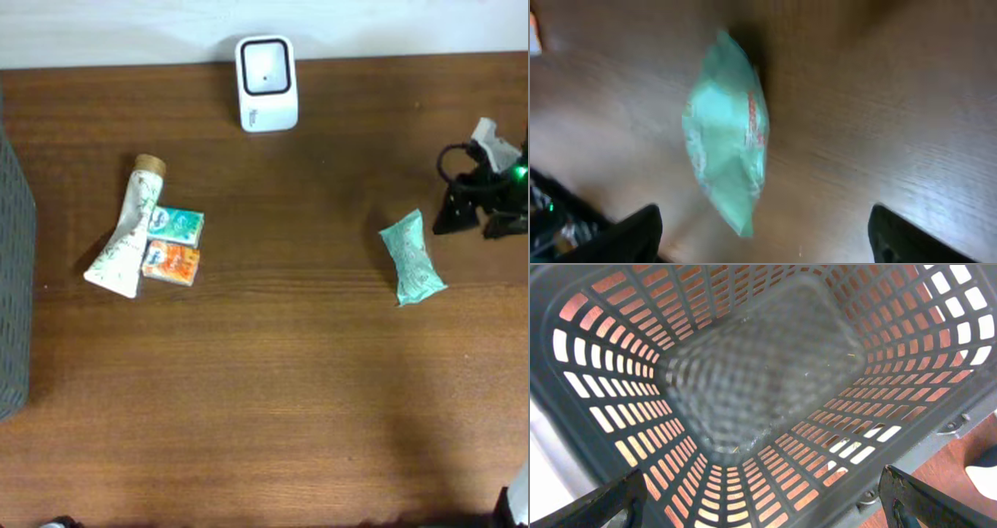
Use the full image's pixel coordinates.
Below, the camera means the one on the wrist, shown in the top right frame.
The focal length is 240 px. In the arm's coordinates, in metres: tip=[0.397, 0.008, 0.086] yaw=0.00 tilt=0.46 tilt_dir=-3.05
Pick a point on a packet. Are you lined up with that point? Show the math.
Packet: at (728, 146)
Spot straight below the gripper: (821, 125)
Offset right in the picture: about -0.040 m
Offset up in the picture: about 0.003 m
Picture right, in the arm's axes = (cos(yaw), sin(yaw)) = (cos(0.00), sin(0.00)) = (1.000, 0.000)
Picture up, in the arm's axes = (-sin(yaw), cos(yaw)) = (0.000, 1.000)
Move = offset right * picture right + offset up * picture up = -0.040 * (1.000, 0.000) + 0.003 * (0.000, 1.000) = (-0.040, 0.003) m
Goal = tip + move = (0.397, 0.008) + (-0.040, 0.003) = (0.357, 0.011) m
Distance to move = sqrt((-0.040)^2 + 0.003^2) = 0.040 m
Lined up (within 0.02 m)? 0.040 >= 0.02, so no
